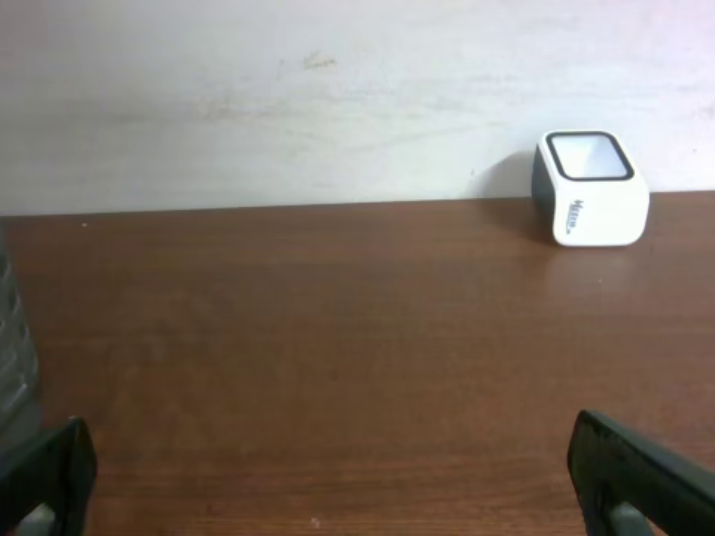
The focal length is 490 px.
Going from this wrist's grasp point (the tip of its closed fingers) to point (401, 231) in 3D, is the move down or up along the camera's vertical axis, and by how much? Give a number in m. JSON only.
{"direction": "up", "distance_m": 0.076}

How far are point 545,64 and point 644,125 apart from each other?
0.147m

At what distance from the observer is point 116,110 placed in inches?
23.04

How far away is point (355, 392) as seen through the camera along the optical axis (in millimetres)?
344

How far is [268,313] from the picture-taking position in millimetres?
430

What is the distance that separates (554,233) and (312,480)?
0.361 metres

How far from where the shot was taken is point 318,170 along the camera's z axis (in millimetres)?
623

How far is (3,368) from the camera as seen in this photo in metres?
0.272

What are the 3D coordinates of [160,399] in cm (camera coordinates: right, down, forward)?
(-14.2, 9.5, 34.0)

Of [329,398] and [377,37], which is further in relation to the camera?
[377,37]

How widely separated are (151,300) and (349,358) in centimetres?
21.0

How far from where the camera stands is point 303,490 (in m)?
0.277

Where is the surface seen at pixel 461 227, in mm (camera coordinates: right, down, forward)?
(120, -48, 569)

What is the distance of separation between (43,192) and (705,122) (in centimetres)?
84.8

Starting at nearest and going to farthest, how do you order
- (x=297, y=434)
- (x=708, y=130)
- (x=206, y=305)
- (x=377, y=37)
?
(x=297, y=434), (x=206, y=305), (x=377, y=37), (x=708, y=130)

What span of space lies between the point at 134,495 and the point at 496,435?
223mm

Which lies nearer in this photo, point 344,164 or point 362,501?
point 362,501

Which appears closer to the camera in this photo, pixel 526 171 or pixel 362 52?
pixel 362 52

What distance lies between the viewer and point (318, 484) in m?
0.280

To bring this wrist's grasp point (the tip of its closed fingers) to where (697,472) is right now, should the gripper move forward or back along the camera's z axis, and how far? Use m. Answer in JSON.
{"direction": "back", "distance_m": 0.022}

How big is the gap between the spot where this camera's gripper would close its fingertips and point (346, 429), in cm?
23.2

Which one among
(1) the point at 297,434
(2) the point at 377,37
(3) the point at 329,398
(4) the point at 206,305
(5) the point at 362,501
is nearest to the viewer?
(5) the point at 362,501

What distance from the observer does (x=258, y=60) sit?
559mm

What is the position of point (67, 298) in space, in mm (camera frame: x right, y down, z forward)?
(-285, 30, 460)

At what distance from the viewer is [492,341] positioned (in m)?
0.390

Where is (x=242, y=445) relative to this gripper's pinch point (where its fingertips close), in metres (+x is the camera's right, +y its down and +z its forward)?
(-0.069, 0.080, 0.209)

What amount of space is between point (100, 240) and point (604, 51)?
62.4cm
